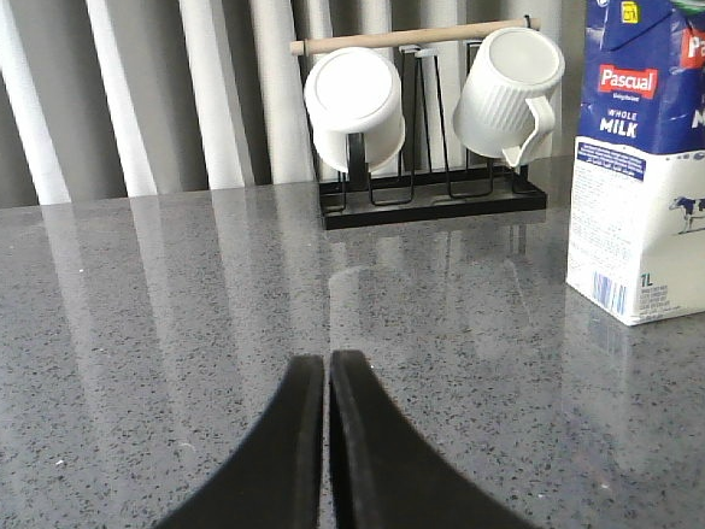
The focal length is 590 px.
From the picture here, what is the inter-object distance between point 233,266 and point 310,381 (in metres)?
0.427

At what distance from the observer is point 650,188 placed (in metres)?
0.339

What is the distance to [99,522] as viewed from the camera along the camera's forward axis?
26.2 centimetres

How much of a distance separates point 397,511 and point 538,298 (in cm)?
37.4

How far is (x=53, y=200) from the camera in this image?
76.7 centimetres

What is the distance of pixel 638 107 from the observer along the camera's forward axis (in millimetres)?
336

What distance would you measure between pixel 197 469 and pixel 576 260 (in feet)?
0.927

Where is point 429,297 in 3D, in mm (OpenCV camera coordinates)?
(56, 24, 432)

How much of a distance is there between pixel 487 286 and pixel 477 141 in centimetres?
18.9

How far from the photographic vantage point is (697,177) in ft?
1.092

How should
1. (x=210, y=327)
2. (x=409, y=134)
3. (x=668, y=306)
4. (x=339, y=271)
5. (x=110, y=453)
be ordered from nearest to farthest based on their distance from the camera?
(x=110, y=453) → (x=668, y=306) → (x=210, y=327) → (x=339, y=271) → (x=409, y=134)

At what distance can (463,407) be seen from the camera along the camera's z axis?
12.36 inches

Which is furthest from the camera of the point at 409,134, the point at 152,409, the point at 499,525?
the point at 409,134

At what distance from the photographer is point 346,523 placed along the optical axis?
0.079 metres

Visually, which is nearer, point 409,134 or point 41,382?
point 41,382

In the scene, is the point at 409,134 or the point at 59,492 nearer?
the point at 59,492

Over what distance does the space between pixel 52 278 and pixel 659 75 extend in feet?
1.618

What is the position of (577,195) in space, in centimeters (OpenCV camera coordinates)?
(15.2, -4.6, 40.2)

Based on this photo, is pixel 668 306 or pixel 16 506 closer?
pixel 16 506

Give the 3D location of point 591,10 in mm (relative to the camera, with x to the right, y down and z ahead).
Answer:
(143, -153, 356)

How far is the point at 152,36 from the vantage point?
0.698 metres

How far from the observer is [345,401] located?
93 mm

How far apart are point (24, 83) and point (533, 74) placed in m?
0.579
